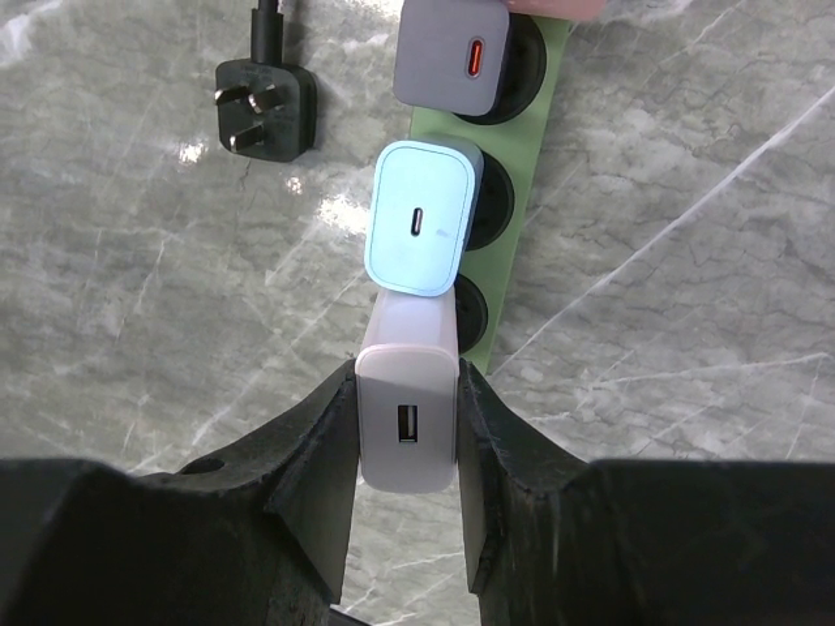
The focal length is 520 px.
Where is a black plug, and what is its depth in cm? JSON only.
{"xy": [265, 97], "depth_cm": 18.6}
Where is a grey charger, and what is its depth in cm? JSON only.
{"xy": [450, 39], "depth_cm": 13.2}
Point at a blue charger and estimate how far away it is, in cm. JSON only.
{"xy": [427, 179], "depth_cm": 13.8}
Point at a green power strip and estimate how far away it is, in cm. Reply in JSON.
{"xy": [512, 142], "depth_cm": 17.3}
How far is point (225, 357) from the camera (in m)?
0.264
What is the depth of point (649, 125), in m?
0.189
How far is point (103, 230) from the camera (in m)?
0.249
